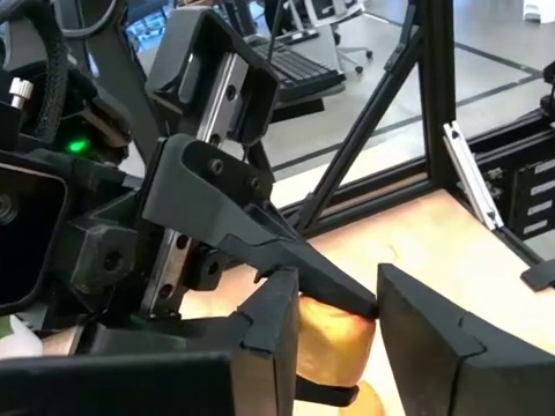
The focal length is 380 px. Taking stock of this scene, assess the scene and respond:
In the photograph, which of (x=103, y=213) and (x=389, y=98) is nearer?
(x=103, y=213)

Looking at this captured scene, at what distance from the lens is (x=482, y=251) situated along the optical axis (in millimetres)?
437

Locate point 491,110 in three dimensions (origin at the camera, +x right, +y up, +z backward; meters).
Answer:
(1.311, 0.598, -2.192)

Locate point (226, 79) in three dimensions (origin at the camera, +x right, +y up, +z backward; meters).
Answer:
(-0.019, 0.049, -0.145)

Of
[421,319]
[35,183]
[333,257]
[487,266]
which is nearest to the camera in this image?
[421,319]

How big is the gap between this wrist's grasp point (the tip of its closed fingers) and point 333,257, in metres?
0.404

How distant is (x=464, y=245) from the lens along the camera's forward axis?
1.482 ft

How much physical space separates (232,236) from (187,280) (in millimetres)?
46

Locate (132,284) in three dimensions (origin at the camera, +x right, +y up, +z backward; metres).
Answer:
(-0.053, -0.028, -0.140)

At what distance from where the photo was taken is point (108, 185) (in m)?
0.136

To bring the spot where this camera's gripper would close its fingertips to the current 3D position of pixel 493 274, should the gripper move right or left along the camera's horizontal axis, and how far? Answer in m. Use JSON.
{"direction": "right", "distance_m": 0.227}

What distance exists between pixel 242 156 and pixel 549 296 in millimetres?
374

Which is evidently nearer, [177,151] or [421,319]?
[421,319]

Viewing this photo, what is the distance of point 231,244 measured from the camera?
0.387 ft

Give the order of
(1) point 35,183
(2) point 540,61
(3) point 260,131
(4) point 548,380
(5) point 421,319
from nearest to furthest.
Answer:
1. (4) point 548,380
2. (5) point 421,319
3. (1) point 35,183
4. (3) point 260,131
5. (2) point 540,61

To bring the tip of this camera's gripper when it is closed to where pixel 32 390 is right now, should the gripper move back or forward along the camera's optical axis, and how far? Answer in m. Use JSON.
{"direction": "back", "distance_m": 0.070}

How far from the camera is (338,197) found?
0.574 metres

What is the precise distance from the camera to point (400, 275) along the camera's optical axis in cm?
9.4

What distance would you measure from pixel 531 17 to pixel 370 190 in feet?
12.286

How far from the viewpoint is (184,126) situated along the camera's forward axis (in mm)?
147

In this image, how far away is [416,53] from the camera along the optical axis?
429 millimetres

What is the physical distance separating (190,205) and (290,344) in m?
0.060

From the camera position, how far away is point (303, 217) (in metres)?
0.535

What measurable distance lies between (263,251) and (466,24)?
4226 mm

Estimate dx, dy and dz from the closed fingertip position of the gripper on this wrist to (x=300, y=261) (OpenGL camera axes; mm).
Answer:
(-11, 4, -1)
